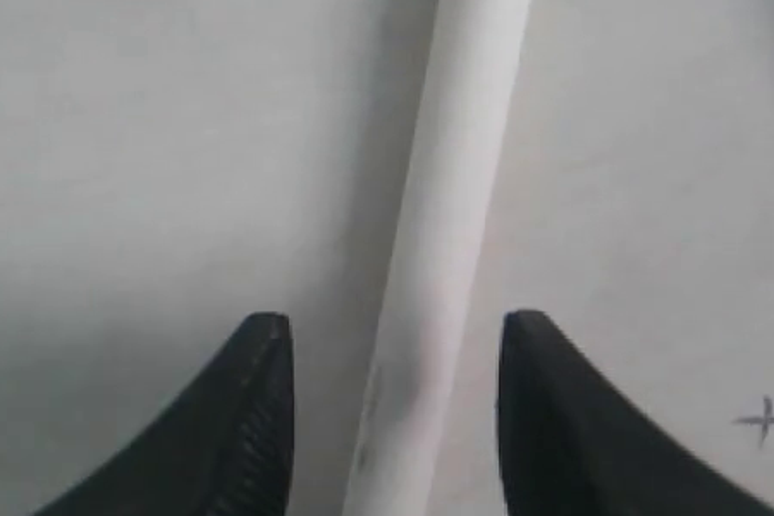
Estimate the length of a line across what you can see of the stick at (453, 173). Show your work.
Real size: about 1.4 cm
Endpoints: (410, 165), (494, 181)
Apparent size = sqrt((494 - 410)^2 + (181 - 165)^2) = 86 px
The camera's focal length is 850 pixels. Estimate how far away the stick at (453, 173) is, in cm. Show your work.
Distance from the camera = focal length * real size / apparent size = 850 * 1.4 / 86 = 13.8 cm
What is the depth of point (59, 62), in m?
0.16
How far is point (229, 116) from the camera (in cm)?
15.3
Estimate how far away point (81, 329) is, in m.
0.17
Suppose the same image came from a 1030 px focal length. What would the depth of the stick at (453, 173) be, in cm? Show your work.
Distance from the camera = focal length * real size / apparent size = 1030 * 1.4 / 86 = 16.8 cm
